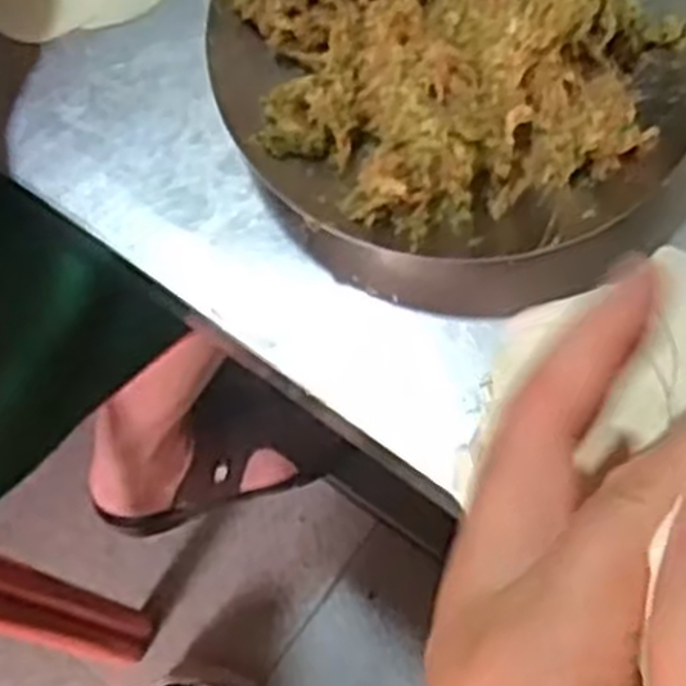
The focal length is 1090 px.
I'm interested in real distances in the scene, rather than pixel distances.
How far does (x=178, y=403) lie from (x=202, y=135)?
35.4 cm

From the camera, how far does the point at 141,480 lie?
3.029ft

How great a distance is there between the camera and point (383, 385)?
48.3 cm

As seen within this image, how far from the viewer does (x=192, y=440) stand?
0.931 m

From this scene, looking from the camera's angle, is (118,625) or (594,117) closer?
(594,117)

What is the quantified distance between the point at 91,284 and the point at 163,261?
92 millimetres

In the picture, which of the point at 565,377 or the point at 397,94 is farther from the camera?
the point at 397,94

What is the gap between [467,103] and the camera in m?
0.450

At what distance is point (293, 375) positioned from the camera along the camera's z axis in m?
0.481

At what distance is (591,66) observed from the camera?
1.469 feet

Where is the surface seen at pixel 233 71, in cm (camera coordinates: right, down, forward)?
(-4.8, -12.0, 48.0)

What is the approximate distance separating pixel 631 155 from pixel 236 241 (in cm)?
18.2

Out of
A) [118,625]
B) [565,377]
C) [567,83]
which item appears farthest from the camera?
[118,625]

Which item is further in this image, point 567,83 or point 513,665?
point 567,83

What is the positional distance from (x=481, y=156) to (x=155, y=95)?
6.63 inches

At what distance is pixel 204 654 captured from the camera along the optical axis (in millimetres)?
1074

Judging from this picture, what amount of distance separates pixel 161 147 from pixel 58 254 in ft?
0.289

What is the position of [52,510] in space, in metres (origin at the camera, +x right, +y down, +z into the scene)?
(-0.281, 0.162, 1.105)

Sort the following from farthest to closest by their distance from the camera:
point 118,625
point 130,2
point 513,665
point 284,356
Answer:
point 118,625 > point 130,2 > point 284,356 > point 513,665

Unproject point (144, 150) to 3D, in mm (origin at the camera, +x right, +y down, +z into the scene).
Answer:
(-93, -91, 515)

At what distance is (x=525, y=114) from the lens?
44.9 centimetres

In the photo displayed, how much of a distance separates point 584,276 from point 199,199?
0.180 m

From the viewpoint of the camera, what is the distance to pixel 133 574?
3.620ft
